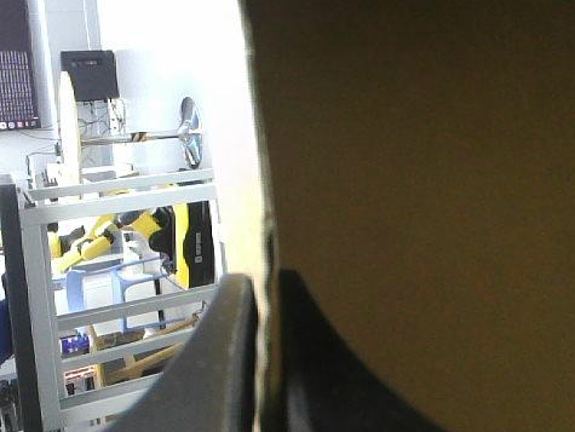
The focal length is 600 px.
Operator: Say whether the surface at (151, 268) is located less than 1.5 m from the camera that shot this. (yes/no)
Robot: no
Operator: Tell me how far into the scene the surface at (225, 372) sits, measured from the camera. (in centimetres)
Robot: 8.2 cm
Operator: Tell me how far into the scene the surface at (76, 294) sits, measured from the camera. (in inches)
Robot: 141.0 in
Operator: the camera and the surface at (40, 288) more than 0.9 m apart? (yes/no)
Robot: yes
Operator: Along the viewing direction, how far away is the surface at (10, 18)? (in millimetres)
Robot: 4196 mm
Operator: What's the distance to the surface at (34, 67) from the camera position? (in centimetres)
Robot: 432.3 cm
